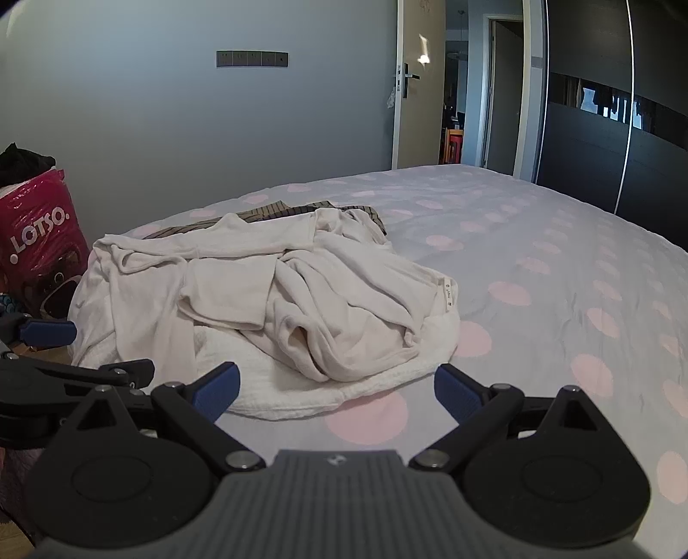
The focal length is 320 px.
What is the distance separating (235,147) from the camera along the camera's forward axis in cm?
156.8

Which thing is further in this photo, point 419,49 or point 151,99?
point 419,49

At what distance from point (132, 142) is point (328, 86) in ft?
3.906

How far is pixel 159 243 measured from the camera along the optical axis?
0.434m

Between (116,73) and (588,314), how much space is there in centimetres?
188.3

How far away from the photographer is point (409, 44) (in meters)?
1.726

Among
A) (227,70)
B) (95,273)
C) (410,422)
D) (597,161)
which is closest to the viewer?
(410,422)

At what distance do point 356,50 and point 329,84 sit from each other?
33.0 cm

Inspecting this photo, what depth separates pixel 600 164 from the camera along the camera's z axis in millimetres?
1614

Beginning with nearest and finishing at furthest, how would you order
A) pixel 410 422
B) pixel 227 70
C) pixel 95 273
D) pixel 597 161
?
pixel 410 422 < pixel 95 273 < pixel 227 70 < pixel 597 161

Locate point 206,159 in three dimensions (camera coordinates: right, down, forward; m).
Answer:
(-0.700, -0.687, 1.501)

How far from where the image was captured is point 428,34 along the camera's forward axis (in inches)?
72.02

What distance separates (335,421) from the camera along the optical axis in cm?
27.6

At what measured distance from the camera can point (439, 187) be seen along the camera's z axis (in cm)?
101.3

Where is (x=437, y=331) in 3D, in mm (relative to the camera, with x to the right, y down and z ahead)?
(111, 48, 352)

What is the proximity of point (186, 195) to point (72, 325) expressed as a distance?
1547 millimetres

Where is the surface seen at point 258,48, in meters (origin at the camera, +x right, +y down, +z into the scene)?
(-0.442, -1.312, 1.355)

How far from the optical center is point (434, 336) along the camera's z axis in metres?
0.346

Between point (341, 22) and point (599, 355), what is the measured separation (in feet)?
7.091

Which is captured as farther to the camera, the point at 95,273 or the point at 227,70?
the point at 227,70

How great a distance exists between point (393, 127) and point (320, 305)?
7.180ft

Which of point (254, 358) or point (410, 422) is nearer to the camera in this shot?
point (410, 422)

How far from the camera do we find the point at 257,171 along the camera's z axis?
5.616 ft
